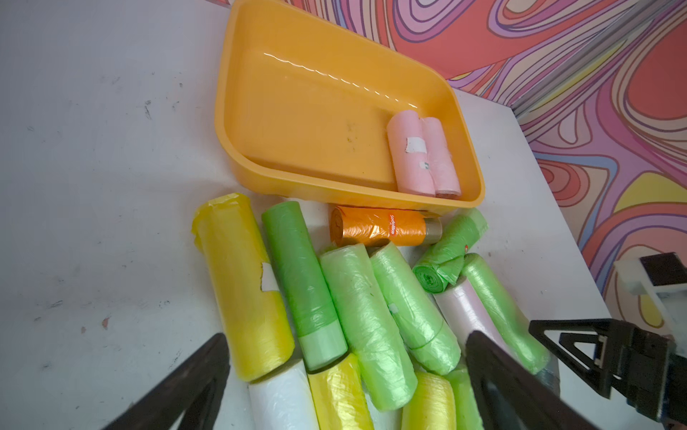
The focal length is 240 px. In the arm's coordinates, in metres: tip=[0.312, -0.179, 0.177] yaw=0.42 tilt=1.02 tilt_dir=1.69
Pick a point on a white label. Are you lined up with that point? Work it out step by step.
White label: at (268, 282)
Going straight down, the gripper lands at: (278, 347)
Gap right in the picture ≈ -0.015 m
Gap up in the picture ≈ 0.045 m
Picture right, in the arm's axes = (cos(yaw), sin(yaw)) = (cos(0.42), sin(0.42)) = (0.913, 0.408)
Picture up, in the arm's axes = (-sin(yaw), cos(yaw)) = (-0.408, 0.913)
Move = gap right × picture right + gap up × picture up = -0.015 × (0.913, 0.408) + 0.045 × (-0.408, 0.913) = (-0.032, 0.035) m
Target = tip + move = (0.312, -0.179) + (-0.032, 0.035) = (0.280, -0.144) m
Distance to move = √((-0.032)² + 0.035²) = 0.047 m
Lined up (within 0.02 m)? 0.047 ≥ 0.02, so no
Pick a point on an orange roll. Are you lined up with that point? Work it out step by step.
Orange roll: at (373, 227)
Going straight down, the gripper lands at: (278, 347)
Gap right in the picture ≈ 0.093 m
Gap up in the picture ≈ 0.113 m
Picture right, in the arm's axes = (cos(yaw), sin(yaw)) = (cos(0.42), sin(0.42)) = (0.913, 0.408)
Picture up, in the arm's axes = (-sin(yaw), cos(yaw)) = (-0.408, 0.913)
Move = gap right × picture right + gap up × picture up = 0.093 × (0.913, 0.408) + 0.113 × (-0.408, 0.913) = (0.039, 0.141) m
Target = tip + move = (0.312, -0.179) + (0.039, 0.141) = (0.351, -0.038) m
Distance to move = √(0.039² + 0.141²) = 0.146 m
Lined up (within 0.02 m)? 0.146 ≥ 0.02, so no
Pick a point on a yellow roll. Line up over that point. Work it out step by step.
Yellow roll: at (225, 230)
Going straight down, the gripper lands at: (278, 347)
Gap right in the picture ≈ -0.056 m
Gap up in the picture ≈ 0.082 m
Picture right, in the arm's axes = (cos(yaw), sin(yaw)) = (cos(0.42), sin(0.42)) = (0.913, 0.408)
Picture up, in the arm's axes = (-sin(yaw), cos(yaw)) = (-0.408, 0.913)
Move = gap right × picture right + gap up × picture up = -0.056 × (0.913, 0.408) + 0.082 × (-0.408, 0.913) = (-0.085, 0.052) m
Target = tip + move = (0.312, -0.179) + (-0.085, 0.052) = (0.227, -0.127) m
Distance to move = √((-0.085)² + 0.052²) = 0.100 m
Lined up to begin with (within 0.02 m)? 0.100 ≥ 0.02, so no
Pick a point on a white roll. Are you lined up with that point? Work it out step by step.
White roll: at (282, 406)
Going straight down, the gripper lands at: (278, 347)
Gap right in the picture ≈ 0.009 m
Gap up in the picture ≈ -0.038 m
Picture right, in the arm's axes = (cos(yaw), sin(yaw)) = (cos(0.42), sin(0.42)) = (0.913, 0.408)
Picture up, in the arm's axes = (-sin(yaw), cos(yaw)) = (-0.408, 0.913)
Move = gap right × picture right + gap up × picture up = 0.009 × (0.913, 0.408) + (-0.038) × (-0.408, 0.913) = (0.024, -0.031) m
Target = tip + move = (0.312, -0.179) + (0.024, -0.031) = (0.336, -0.210) m
Distance to move = √(0.024² + (-0.031)²) = 0.039 m
Lined up (within 0.02 m)? 0.039 ≥ 0.02, so no
